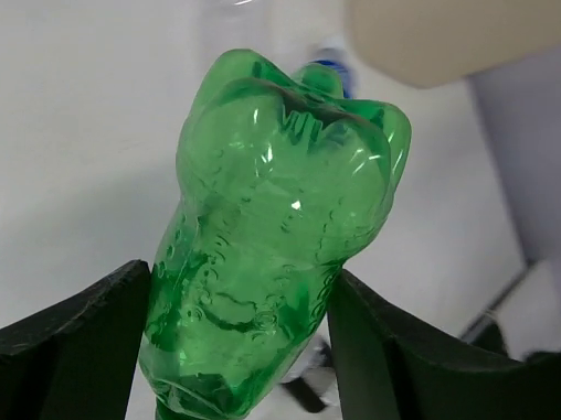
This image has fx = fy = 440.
**Of the point at (371, 55) and the point at (242, 332), which sits deeper in the scene? Tell me briefly.**
The point at (371, 55) is the farther one.

**I want to know how far the point at (139, 182) is from the camera. Roughly is fine. Tell me briefly.**
I'd say 15 inches.

**Give me the direct distance from the point at (155, 163) to the point at (470, 0). Roughly is fine. Tell me briefly.**
Best guess: 13 inches.

**So how far is the point at (371, 55) from the point at (139, 182)? Roughly is fine. Tell me briefly.**
It's about 13 inches.

